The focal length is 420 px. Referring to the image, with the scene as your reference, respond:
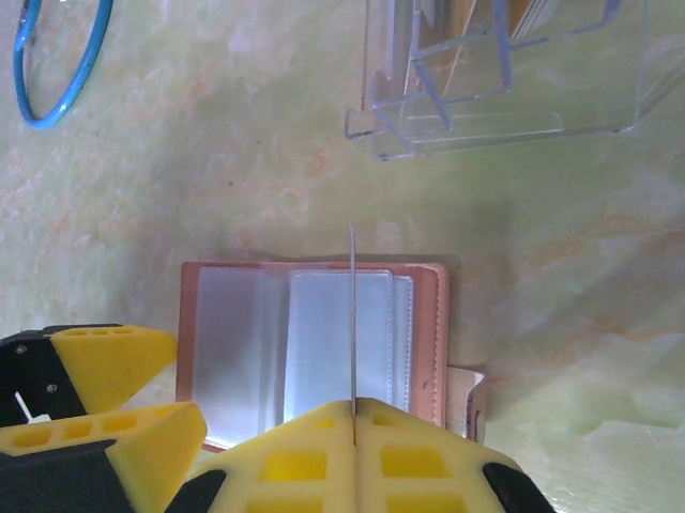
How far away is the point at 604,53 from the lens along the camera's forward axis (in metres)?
0.143

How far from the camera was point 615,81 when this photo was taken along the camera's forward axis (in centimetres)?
14.1

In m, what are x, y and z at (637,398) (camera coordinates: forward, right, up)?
(0.132, 0.093, -0.045)

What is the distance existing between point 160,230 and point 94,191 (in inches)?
4.09

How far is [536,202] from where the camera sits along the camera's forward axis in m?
0.153

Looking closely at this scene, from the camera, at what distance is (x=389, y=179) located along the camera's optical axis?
7.42 inches

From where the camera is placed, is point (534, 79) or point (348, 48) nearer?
point (534, 79)

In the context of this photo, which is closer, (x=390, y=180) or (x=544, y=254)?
(x=544, y=254)

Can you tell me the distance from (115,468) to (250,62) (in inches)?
8.56

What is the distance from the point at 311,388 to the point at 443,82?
150 millimetres

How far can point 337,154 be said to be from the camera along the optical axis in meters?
0.205

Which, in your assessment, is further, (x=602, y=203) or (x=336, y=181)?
(x=336, y=181)

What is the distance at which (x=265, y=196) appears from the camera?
0.231 metres

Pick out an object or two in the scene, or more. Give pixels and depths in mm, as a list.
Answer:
- open card holder (236, 342): 232 mm
- bench (161, 160): 291 mm

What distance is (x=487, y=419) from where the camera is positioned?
0.157 m

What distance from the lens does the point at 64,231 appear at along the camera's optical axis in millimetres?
369

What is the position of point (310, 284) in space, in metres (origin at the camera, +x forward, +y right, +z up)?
(0.204, -0.017, -0.013)

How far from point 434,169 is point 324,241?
63mm
